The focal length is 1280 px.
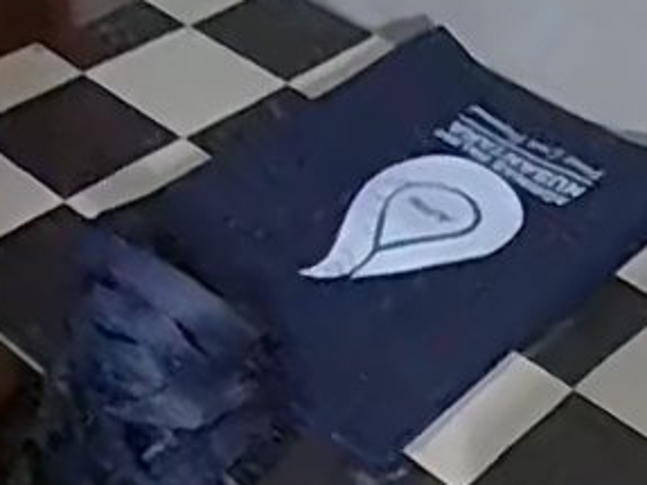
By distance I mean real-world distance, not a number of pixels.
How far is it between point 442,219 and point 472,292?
0.244 feet

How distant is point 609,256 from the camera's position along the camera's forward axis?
1.023 metres

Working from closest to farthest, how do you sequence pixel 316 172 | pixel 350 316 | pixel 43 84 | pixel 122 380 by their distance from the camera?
pixel 122 380, pixel 350 316, pixel 316 172, pixel 43 84

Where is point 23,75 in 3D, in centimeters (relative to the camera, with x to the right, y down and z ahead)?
(-27.9, -15.6, 121.2)

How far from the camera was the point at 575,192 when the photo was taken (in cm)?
106.2

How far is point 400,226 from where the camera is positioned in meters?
1.021

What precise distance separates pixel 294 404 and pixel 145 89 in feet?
1.762

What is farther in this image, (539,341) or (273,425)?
(539,341)

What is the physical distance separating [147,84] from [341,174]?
1.042ft

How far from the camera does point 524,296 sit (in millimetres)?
991

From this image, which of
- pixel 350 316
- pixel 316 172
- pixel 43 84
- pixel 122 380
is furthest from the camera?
pixel 43 84

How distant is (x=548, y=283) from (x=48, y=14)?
60.2 centimetres

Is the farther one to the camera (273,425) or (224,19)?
(224,19)

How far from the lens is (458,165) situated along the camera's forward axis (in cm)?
107.7

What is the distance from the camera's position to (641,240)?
3.406 ft

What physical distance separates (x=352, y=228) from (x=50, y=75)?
376 millimetres

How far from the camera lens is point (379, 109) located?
44.50 inches

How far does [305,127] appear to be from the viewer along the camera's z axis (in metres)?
1.108

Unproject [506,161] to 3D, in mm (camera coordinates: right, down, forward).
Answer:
(155, -69, 1084)

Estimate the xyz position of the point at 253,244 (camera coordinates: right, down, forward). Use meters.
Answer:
(-0.054, 0.002, 0.996)

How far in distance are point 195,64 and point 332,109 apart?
22.4 cm

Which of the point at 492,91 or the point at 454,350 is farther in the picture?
the point at 492,91

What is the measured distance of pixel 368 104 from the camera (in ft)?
3.730
